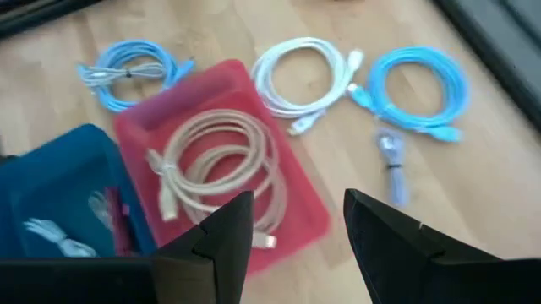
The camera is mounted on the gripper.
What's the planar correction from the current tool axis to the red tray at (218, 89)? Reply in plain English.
Shift 9.0 cm left and 0.3 cm up.
